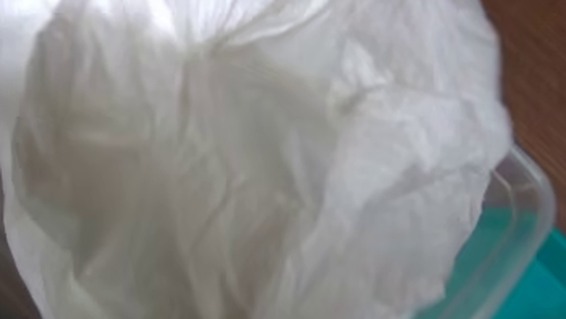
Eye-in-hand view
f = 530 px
In terms of distance to the camera, between the surface at (21, 292) and the surface at (513, 195) the larger belongs to the surface at (21, 292).
The camera is separated from the surface at (561, 237) by 299 millimeters.
The camera's distance to the surface at (526, 298) comes out to 301 millimeters.
The surface at (521, 217) lies at roughly 206 millimeters from the camera.
The surface at (565, 250) appears at a camera distance of 298 millimeters.
The straight-line distance between the surface at (561, 237) and the surface at (531, 57) is 109 millimeters.
The 3D distance between the surface at (521, 217) and the surface at (513, 195) comes to 9 millimeters.
